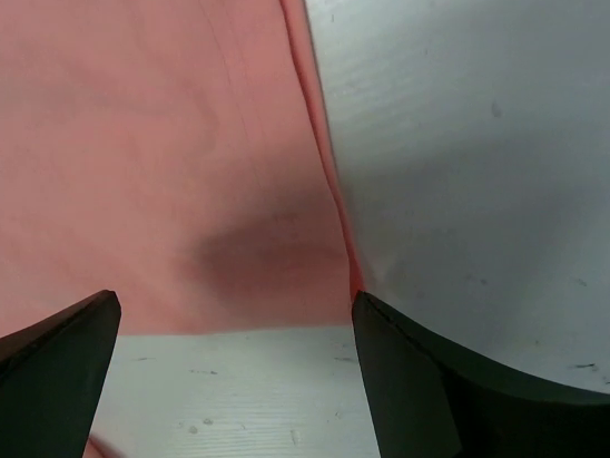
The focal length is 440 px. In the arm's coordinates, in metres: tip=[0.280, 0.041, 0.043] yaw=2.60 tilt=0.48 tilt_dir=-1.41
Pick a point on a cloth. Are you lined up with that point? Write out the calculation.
Cloth: pixel (109, 134)
Where the gripper would land: (263, 256)
Offset right in the image ≈ -0.063 m
Offset up in the image ≈ 0.044 m
Image right, in the arm's axes = (cos(yaw), sin(yaw)) = (cos(2.60), sin(2.60)) = (-0.857, 0.516)
Image up, in the arm's axes = (-sin(yaw), cos(yaw)) = (-0.516, -0.857)
Move = offset right * image right + offset up * image up = -0.063 * (-0.857, 0.516) + 0.044 * (-0.516, -0.857) = (0.031, -0.070) m
Target = tip + move = (0.280, 0.041) + (0.031, -0.070) = (0.311, -0.029) m
Distance to move = sqrt(0.031^2 + (-0.070)^2) = 0.077 m
Lined up (within 0.02 m)? 0.077 >= 0.02, so no
